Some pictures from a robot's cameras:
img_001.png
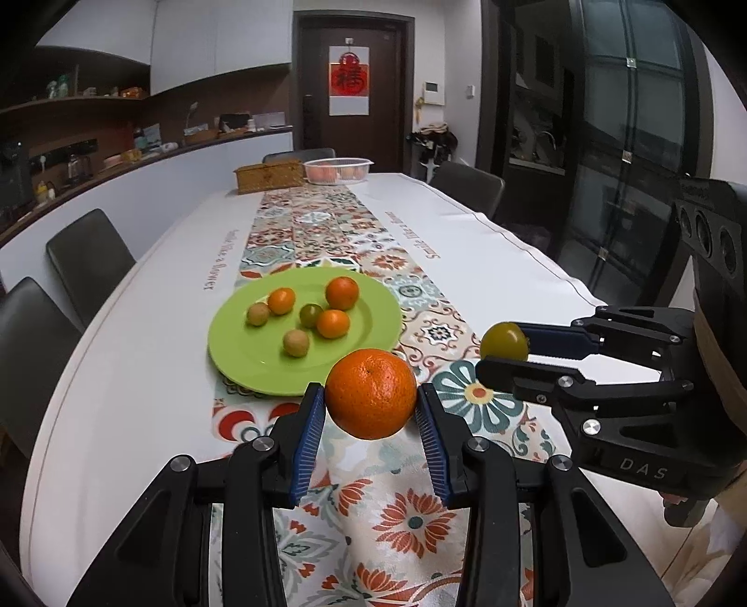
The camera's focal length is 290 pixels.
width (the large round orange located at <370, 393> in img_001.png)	3.8 centimeters.
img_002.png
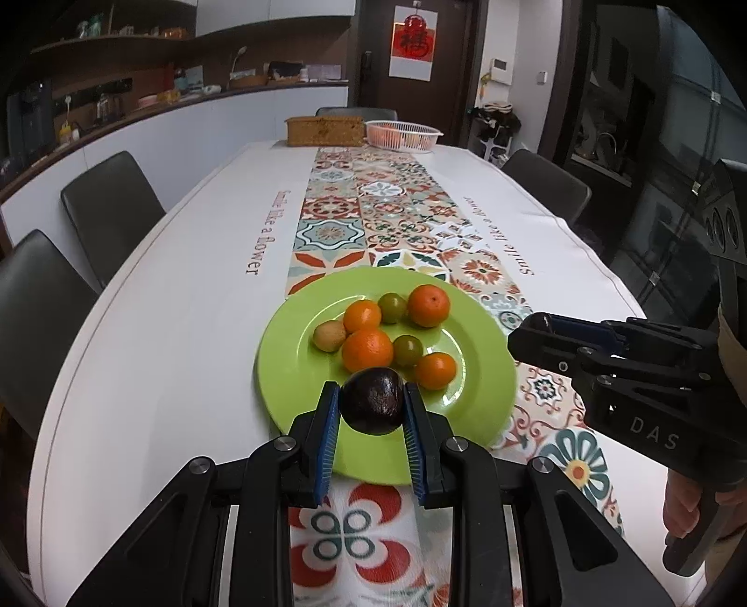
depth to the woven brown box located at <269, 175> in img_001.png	91.4 centimeters.
